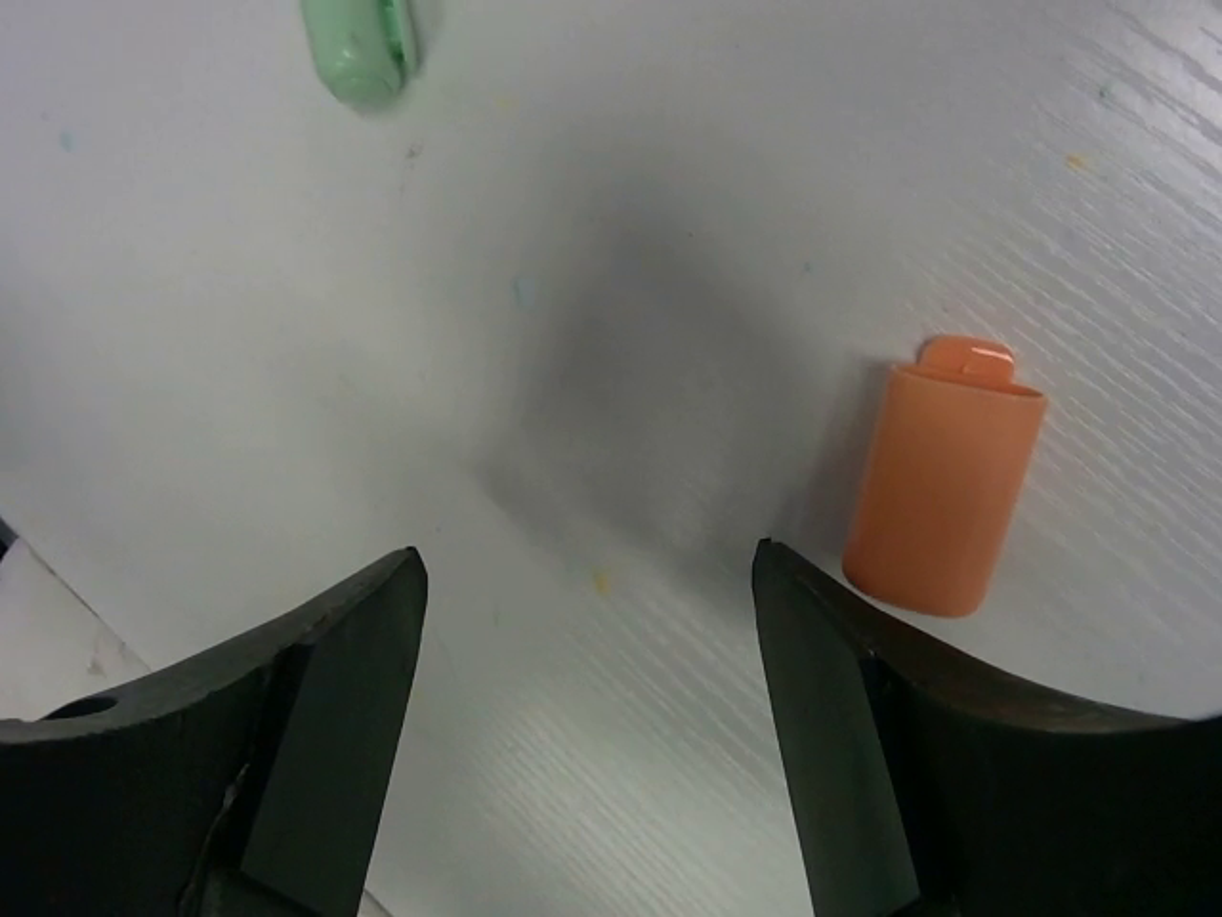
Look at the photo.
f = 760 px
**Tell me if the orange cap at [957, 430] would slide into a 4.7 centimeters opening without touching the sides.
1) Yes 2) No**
1

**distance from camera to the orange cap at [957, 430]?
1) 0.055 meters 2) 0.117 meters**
2

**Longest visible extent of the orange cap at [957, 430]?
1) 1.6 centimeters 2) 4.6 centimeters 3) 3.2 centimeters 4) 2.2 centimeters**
2

